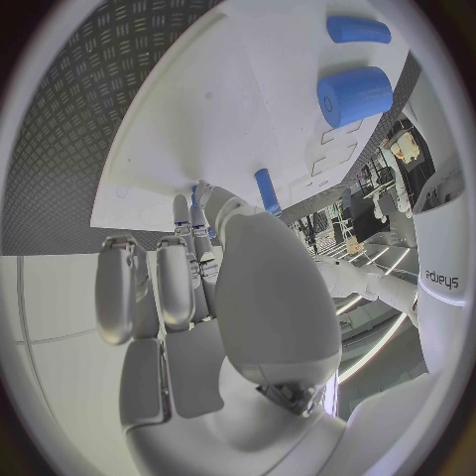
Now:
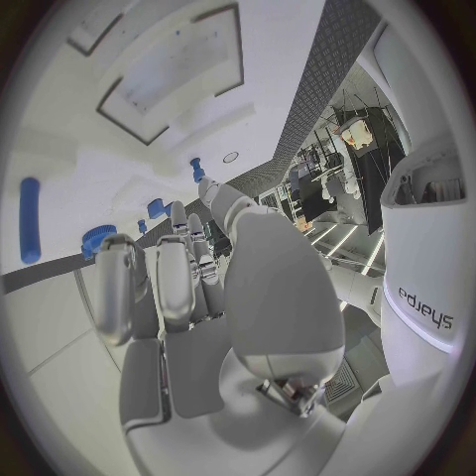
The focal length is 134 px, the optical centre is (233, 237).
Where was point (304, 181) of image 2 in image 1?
[356, 199]
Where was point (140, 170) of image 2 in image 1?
[285, 171]
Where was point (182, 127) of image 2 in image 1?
[320, 152]
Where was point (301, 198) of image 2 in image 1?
[353, 217]
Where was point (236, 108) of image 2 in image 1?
[343, 145]
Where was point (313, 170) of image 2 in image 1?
[365, 186]
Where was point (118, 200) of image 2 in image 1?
[255, 190]
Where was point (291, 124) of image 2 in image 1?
[362, 151]
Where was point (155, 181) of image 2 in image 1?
[284, 182]
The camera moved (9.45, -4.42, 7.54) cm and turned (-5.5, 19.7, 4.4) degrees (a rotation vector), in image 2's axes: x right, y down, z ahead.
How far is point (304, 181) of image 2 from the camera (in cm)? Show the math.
Same point in image 1: (356, 199)
Lens distortion: too large to triangulate
Estimated depth ≈ 218.0 cm
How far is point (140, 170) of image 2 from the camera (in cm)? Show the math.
Same point in image 1: (285, 171)
Lens distortion: too large to triangulate
Estimated depth ≈ 10.3 cm
